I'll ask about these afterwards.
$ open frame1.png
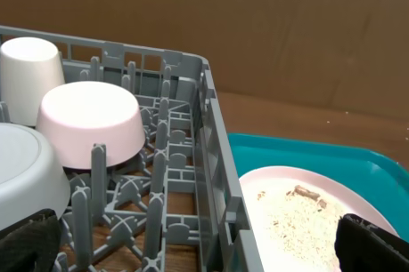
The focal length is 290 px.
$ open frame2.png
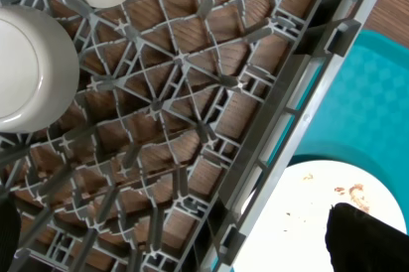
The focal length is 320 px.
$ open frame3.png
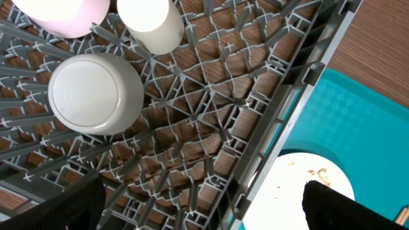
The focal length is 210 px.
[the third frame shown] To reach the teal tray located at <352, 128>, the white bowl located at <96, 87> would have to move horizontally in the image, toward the right.
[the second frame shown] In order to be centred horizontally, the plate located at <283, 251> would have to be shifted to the left.
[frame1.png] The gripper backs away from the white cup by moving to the right.
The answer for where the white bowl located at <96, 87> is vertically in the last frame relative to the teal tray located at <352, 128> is up.
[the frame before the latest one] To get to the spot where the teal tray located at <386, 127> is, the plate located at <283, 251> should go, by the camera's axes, 11.3 cm right, 13.8 cm up and 0.3 cm back.
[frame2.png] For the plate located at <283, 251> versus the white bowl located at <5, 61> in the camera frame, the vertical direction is down.
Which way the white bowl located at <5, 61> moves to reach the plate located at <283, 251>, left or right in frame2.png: right.
